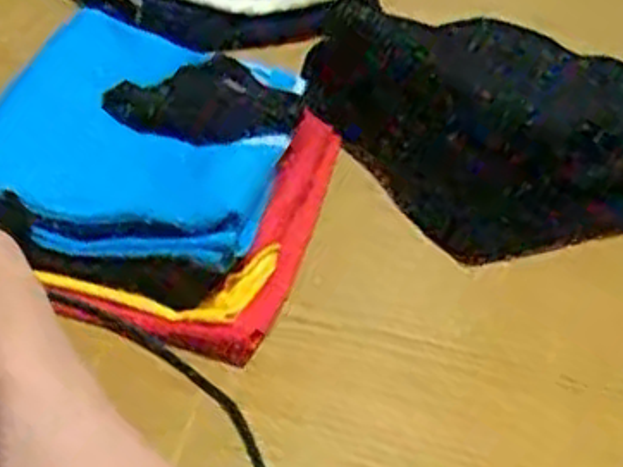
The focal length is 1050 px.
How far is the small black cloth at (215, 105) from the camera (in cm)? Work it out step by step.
Endpoints: (115, 120), (301, 94)
True size ≈ 13.3 cm
Size in pixels = √((301 − 115)² + (120 − 94)²) = 188 px
Distance from the camera = focal length × true size ÷ size in pixels = 1050 × 13.3 ÷ 188 = 74.3 cm
